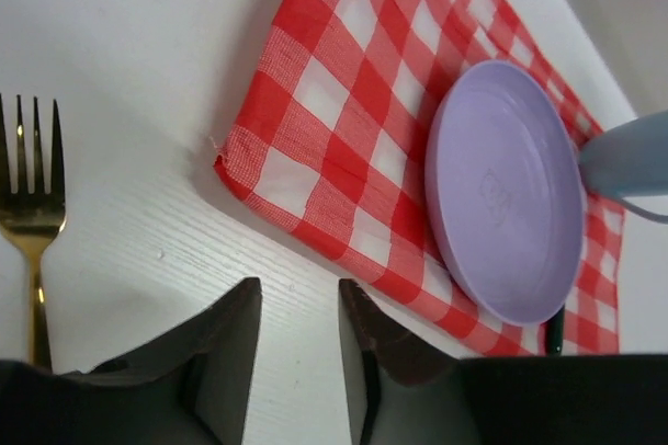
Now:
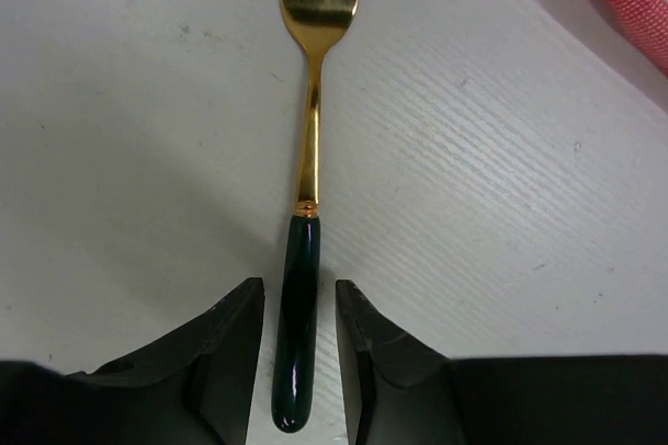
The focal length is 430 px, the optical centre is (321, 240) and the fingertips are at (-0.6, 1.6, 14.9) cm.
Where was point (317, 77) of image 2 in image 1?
[37, 269]
